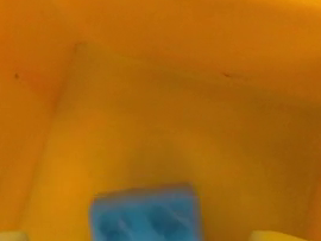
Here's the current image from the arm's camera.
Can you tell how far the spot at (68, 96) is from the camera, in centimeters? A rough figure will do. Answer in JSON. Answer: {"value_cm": 18}
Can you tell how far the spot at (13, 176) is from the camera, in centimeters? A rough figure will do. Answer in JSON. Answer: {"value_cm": 15}
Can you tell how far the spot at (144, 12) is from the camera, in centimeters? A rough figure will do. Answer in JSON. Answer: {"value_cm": 13}
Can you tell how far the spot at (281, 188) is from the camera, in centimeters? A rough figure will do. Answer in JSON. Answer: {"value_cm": 17}
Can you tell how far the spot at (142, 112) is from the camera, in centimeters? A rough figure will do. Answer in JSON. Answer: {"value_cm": 18}
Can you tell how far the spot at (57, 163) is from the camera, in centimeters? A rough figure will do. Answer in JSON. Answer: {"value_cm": 18}
